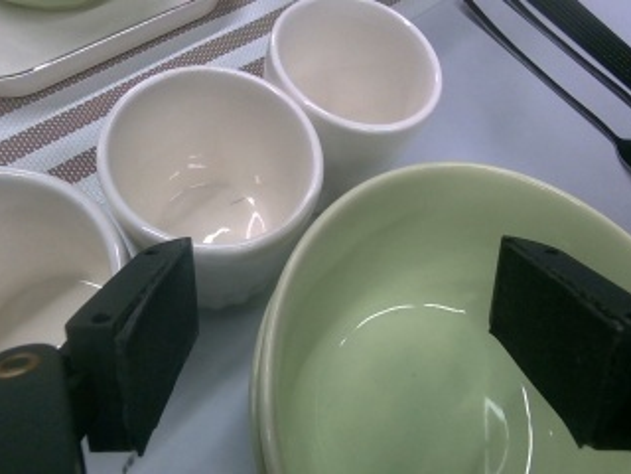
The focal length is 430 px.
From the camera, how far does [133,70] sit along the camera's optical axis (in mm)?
205

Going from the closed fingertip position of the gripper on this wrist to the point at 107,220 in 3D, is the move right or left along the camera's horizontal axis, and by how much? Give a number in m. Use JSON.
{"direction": "left", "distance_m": 0.058}

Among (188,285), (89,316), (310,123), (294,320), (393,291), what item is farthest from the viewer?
(393,291)

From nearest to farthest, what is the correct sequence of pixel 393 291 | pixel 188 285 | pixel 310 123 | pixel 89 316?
1. pixel 89 316
2. pixel 188 285
3. pixel 310 123
4. pixel 393 291

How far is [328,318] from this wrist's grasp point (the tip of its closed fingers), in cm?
3.1

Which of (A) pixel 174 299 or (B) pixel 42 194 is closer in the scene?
(A) pixel 174 299

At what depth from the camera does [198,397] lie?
0.15 m

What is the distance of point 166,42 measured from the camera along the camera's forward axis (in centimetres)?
21.6

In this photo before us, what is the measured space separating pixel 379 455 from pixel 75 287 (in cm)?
12.0

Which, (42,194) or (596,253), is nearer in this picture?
(42,194)

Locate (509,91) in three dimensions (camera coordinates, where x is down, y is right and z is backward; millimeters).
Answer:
(-89, 119, -264)

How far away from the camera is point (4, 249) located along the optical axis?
12.3 cm

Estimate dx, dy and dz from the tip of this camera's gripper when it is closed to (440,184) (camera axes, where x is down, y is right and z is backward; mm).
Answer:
(-23, 30, -13)

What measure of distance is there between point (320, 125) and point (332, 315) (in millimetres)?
61

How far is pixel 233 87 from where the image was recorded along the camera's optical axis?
0.14 meters

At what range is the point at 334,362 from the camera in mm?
144

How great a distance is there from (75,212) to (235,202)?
7.8 cm

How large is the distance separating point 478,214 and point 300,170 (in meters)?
0.06

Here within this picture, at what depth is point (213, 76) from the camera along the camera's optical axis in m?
0.13

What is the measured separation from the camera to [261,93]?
0.440 ft

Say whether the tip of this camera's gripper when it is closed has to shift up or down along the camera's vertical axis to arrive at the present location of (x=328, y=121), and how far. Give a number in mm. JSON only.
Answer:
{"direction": "up", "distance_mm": 44}

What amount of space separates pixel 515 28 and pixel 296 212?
0.848 ft

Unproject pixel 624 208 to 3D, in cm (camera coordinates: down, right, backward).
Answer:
(-1.6, 17.6, -24.7)

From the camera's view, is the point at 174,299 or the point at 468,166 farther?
the point at 468,166

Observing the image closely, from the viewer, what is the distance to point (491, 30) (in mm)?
283

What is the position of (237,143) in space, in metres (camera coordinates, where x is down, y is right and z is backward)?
(-0.034, -0.029, -0.156)

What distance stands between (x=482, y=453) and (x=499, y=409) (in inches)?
0.64
